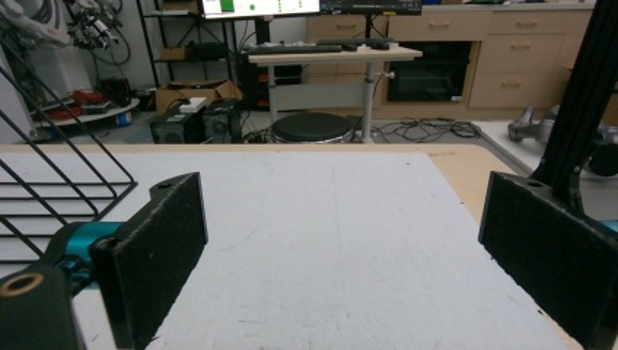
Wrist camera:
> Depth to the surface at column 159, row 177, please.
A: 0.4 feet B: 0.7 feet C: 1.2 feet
C
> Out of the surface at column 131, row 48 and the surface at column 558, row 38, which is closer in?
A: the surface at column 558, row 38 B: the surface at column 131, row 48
A
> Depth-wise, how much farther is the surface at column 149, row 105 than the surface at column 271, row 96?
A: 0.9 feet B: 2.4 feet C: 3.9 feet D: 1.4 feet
C
